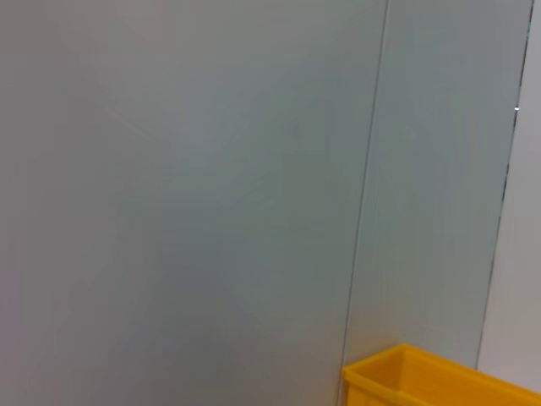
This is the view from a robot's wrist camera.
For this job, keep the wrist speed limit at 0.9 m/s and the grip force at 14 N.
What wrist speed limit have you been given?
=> My wrist speed limit is 0.9 m/s.
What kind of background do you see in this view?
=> The background is plain, smooth grey panels with narrow seams between them.
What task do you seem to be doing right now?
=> No clear task can be made out, as only a yellow container and plain panels are in view.
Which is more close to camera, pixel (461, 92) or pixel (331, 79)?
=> pixel (331, 79)
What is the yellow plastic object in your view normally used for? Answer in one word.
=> Storage
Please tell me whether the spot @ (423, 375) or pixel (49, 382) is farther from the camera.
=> spot @ (423, 375)
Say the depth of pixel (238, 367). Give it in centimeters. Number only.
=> 46.6
